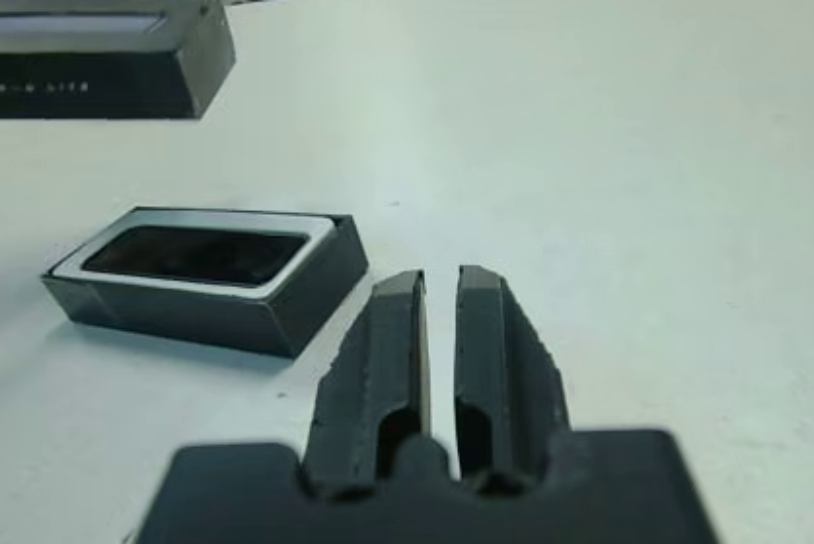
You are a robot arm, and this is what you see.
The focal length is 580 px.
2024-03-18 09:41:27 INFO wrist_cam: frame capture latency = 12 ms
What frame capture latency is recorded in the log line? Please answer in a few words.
12 ms
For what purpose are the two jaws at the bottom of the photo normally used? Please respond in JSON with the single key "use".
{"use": "gripping and holding objects"}
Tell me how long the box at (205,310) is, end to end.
about 0.107 meters
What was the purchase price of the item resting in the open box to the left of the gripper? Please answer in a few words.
The photo cannot show this.
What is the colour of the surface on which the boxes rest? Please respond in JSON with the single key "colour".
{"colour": "white"}
